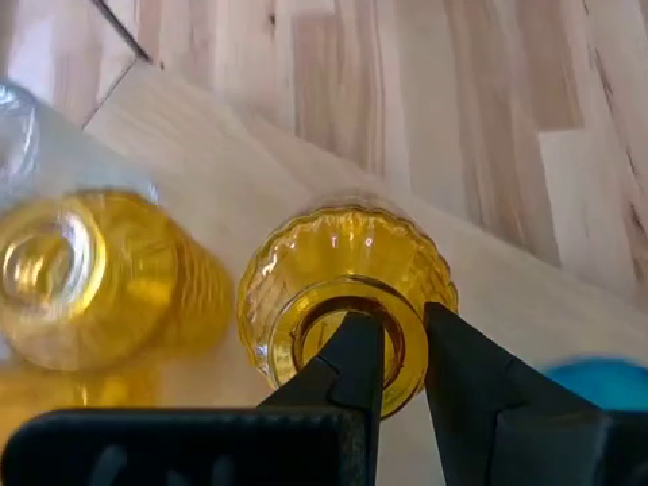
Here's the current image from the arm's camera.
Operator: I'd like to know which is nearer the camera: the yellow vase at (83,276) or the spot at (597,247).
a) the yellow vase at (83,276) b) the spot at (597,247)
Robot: a) the yellow vase at (83,276)
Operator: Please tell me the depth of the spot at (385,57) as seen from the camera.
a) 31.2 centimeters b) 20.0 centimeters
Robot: a) 31.2 centimeters
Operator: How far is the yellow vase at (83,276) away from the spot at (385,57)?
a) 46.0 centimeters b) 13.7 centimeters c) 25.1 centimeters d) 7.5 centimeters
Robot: c) 25.1 centimeters
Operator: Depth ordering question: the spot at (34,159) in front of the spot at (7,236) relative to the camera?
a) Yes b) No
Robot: b) No
